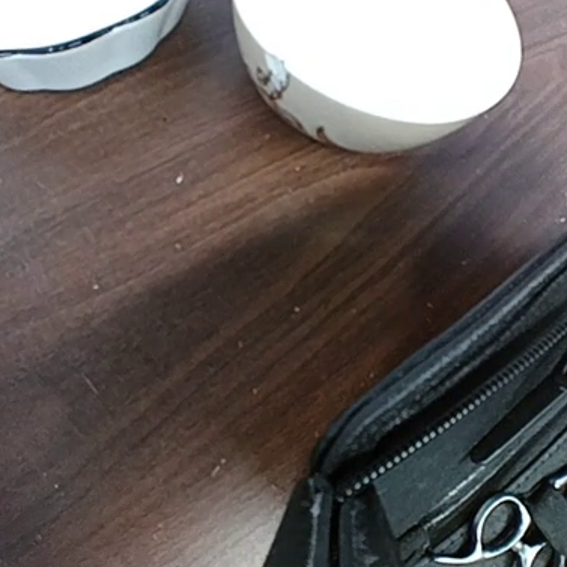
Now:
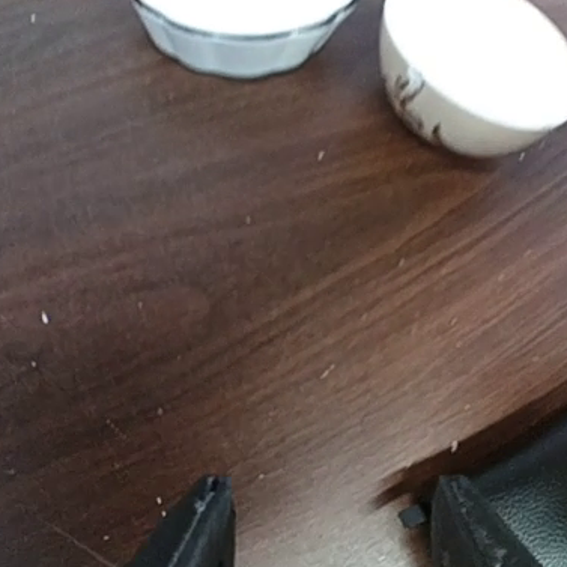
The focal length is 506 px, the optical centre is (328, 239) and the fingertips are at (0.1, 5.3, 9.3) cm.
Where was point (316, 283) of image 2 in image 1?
[189, 357]
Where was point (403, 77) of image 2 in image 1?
[264, 70]
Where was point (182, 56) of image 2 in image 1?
out of view
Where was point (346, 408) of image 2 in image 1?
[248, 507]
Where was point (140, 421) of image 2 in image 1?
[22, 550]
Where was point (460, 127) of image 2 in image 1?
[351, 126]
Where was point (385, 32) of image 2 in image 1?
[236, 10]
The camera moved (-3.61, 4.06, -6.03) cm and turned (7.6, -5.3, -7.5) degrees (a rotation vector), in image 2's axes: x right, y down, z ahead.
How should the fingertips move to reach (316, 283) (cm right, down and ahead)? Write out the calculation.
Match in image 1: (189, 357)
Lens distortion: small
With the camera's turn undone = (189, 357) rotated by (-7.6, 5.3, 7.5) degrees = (215, 410)
Disparity in y = 410 − 283 = 127 px
Pixels from centre = 410 − 239 = 171 px
Depth = (focal length × move down − pixels from centre × move ahead) ÷ disparity = (506 × 4.06 − 171 × (-6.03)) ÷ 127 = (2054.36 − (-1031.13)) ÷ 127 = 3085.49 ÷ 127 = 24.3 cm
Right of the camera = (x − centre x) × depth ÷ focal length = (316 − 328) × 24.3 ÷ 506 = -0.6 cm
Down from the camera = (y − centre y) × depth ÷ focal length = (283 − 239) × 24.3 ÷ 506 = 2.1 cm
From the fingertips = (right, down, depth) − fingertips = (-0.6, 2.1, 24.3) − (0.1, 5.3, 9.3) = (-0.7, -3.2, 15.0) cm
Between the fingers? no
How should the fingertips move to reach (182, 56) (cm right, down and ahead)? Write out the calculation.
Match in image 1: out of view, so can't triangulate
Estimated depth ≈ 26.0 cm
Right of the camera ≈ -8.1 cm
Down from the camera ≈ -10.1 cm
From the fingertips = (right, down, depth) − fingertips = (-8.1, -10.1, 26.0) − (0.1, 5.3, 9.3) = (-8.2, -15.4, 16.7) cm
Between the fingers? no
